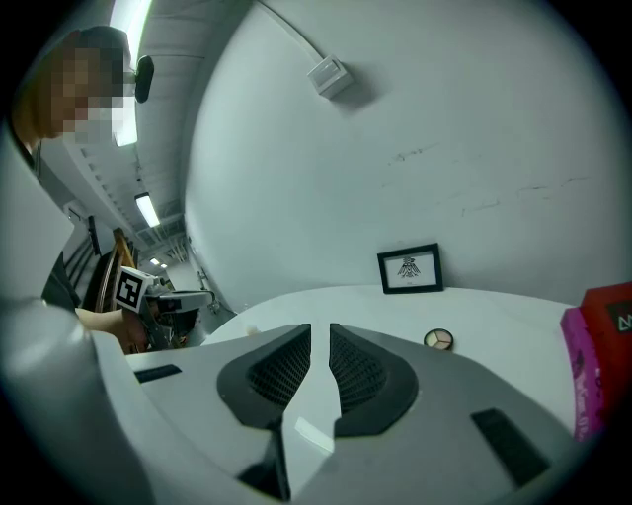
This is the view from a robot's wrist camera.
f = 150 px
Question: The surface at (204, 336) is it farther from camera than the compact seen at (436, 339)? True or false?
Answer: True.

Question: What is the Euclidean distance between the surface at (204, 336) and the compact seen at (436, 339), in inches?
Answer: 140.2 inches.

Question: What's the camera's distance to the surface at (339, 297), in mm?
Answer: 470 millimeters.

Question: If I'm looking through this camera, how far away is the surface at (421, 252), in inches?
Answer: 12.2 inches.

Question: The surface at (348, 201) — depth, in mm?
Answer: 391 millimeters.

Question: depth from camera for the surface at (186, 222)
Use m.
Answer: 2.360 meters.

